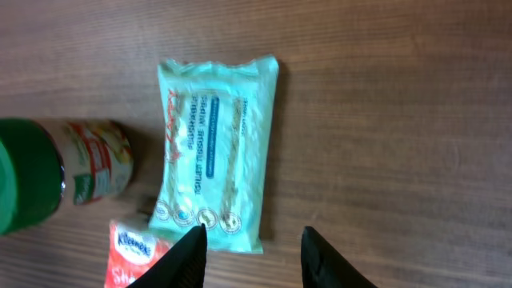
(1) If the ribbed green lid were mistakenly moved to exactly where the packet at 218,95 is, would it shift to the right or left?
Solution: right
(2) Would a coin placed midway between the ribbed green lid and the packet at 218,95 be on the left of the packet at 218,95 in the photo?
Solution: yes
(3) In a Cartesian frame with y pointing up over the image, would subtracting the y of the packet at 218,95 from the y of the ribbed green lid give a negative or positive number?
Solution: negative
